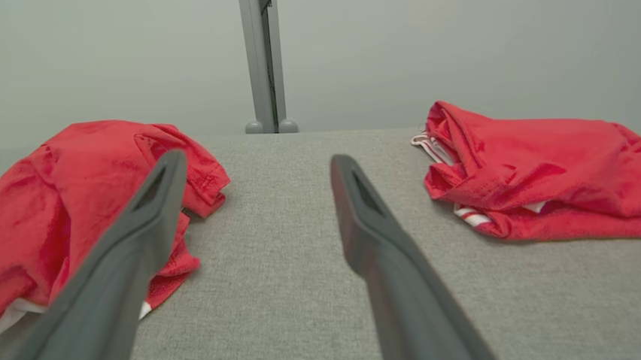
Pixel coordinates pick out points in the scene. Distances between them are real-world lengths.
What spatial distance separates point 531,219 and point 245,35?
0.539m

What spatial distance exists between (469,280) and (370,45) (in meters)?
0.494

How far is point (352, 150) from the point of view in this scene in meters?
0.409

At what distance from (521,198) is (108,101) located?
754mm

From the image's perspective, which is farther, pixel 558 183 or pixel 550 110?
pixel 550 110

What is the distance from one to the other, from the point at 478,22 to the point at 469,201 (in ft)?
1.519

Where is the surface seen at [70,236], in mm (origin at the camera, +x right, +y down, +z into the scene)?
(-150, 35, 204)

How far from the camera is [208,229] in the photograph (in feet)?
0.968

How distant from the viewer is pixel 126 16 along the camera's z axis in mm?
615

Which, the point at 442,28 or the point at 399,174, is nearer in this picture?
the point at 399,174

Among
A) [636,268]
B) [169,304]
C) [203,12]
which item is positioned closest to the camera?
[169,304]

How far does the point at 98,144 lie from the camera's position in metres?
0.231

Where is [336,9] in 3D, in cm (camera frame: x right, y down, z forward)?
(2.8, -29.3, 61.5)

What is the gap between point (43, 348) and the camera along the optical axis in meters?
0.052

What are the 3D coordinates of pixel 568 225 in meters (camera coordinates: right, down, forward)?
(0.174, 0.031, 0.290)

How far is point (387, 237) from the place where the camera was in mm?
83

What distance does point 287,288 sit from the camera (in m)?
0.251

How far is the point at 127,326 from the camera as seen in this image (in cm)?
6.4

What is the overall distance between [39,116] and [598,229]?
96.5 cm

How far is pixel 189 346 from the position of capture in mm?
218

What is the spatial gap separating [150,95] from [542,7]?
2.357ft

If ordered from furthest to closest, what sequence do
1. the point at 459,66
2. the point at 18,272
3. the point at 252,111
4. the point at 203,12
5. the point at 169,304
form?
1. the point at 252,111
2. the point at 459,66
3. the point at 203,12
4. the point at 169,304
5. the point at 18,272

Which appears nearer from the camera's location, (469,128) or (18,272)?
(18,272)
